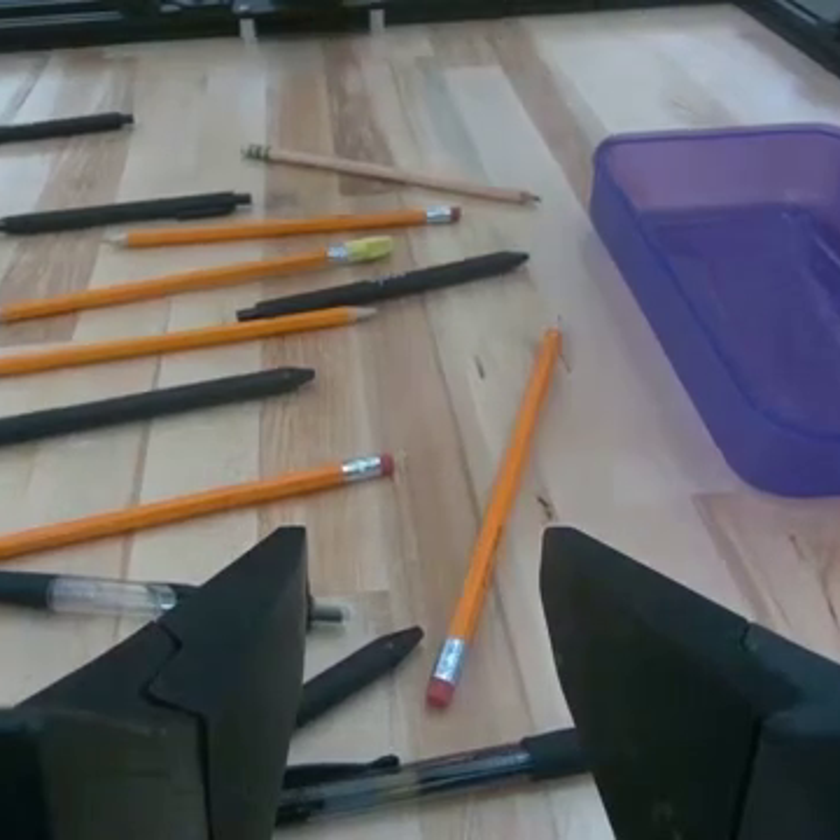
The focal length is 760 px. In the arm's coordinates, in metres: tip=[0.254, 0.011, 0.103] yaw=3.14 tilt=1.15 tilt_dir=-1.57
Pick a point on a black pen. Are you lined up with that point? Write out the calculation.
Black pen: at (470, 269)
Where the gripper would land, going straight down: (404, 832)
Offset right in the picture ≈ 0.043 m
Offset up in the picture ≈ 0.247 m
Picture right, in the arm's axes = (cos(yaw), sin(yaw)) = (cos(3.14), sin(3.14)) = (-1.000, 0.002)
Picture up, in the arm's axes = (-sin(yaw), cos(yaw)) = (-0.002, -1.000)
Move = offset right × picture right + offset up × picture up = 0.043 × (-1.000, 0.002) + 0.247 × (-0.002, -1.000) = (-0.043, -0.247) m
New position = tip + move = (0.254, 0.011) + (-0.043, -0.247) = (0.211, -0.236) m
Length of the move = √((-0.043)² + (-0.247)²) = 0.251 m
Lined up (within 0.02 m)? 0.251 ≥ 0.02, so no
